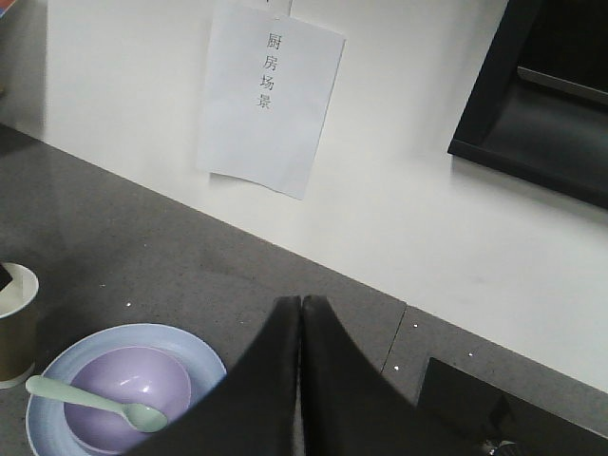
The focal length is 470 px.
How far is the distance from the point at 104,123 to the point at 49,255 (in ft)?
0.977

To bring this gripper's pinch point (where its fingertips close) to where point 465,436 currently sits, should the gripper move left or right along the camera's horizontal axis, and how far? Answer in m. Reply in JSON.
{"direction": "right", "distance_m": 0.201}

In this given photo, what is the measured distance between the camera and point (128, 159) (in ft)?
3.089

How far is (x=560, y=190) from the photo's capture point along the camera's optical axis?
0.611 meters

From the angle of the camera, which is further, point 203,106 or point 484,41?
point 203,106

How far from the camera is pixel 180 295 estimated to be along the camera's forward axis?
0.735 metres

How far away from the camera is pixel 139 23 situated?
2.675 ft

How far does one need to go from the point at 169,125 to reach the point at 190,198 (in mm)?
144

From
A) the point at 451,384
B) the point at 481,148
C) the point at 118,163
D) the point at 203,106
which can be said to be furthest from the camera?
the point at 118,163

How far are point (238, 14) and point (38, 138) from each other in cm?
58.1

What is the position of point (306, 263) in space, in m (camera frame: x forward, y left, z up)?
(0.862, 0.000, -0.097)

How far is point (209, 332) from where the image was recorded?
2.234 ft

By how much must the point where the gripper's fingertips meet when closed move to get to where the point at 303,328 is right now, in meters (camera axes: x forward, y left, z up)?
(-0.023, 0.001, 0.006)

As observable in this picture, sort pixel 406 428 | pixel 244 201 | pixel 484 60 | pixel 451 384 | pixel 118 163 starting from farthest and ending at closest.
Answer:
pixel 118 163
pixel 244 201
pixel 451 384
pixel 484 60
pixel 406 428

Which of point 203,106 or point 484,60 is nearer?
point 484,60

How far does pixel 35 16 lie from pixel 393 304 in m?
0.857

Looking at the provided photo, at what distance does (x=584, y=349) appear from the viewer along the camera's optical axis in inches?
29.28

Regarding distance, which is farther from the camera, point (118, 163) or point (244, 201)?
point (118, 163)

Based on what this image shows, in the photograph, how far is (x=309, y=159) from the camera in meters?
0.789

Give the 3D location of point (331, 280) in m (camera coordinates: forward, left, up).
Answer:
(0.833, -0.044, -0.124)

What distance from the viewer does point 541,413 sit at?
659mm

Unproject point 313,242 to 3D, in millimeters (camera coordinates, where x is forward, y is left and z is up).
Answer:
(856, -12, -58)

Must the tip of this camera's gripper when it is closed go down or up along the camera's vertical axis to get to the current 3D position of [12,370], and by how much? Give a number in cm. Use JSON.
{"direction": "down", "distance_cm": 15.1}

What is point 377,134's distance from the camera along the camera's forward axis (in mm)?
728

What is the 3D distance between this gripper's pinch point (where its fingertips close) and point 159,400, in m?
0.518

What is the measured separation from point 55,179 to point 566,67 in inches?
35.67
